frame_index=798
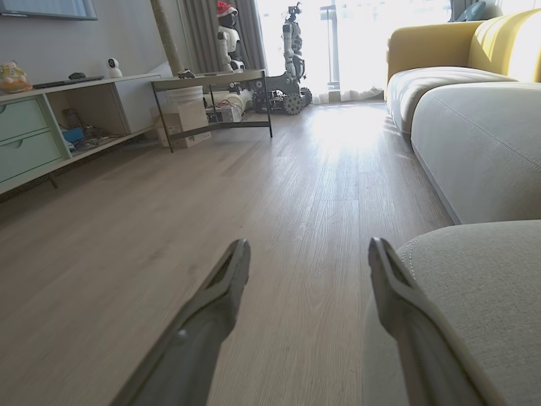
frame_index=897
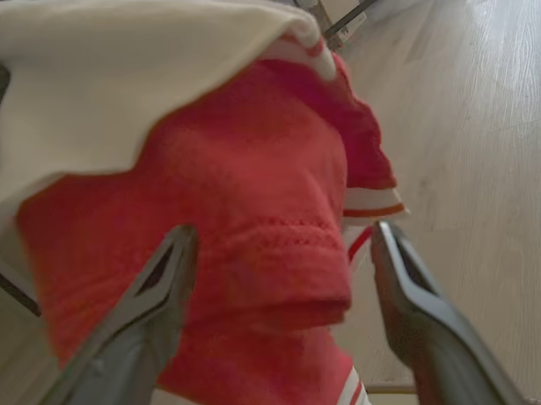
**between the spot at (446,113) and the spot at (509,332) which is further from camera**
spot at (446,113)

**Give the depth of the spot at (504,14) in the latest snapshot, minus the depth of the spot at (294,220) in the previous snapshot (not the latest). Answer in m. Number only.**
0.31

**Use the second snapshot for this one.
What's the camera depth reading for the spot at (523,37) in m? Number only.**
1.15

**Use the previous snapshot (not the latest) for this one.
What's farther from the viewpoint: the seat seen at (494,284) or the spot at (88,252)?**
spot at (88,252)

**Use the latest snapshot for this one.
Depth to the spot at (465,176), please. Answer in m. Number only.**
0.88

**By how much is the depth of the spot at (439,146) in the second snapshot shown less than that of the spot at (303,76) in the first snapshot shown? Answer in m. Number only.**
1.97

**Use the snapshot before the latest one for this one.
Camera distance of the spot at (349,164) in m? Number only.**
1.45

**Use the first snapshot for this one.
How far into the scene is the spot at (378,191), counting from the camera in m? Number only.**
1.13

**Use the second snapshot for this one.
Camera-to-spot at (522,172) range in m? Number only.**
0.79

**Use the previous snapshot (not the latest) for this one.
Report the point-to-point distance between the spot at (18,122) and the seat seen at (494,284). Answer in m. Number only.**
1.75

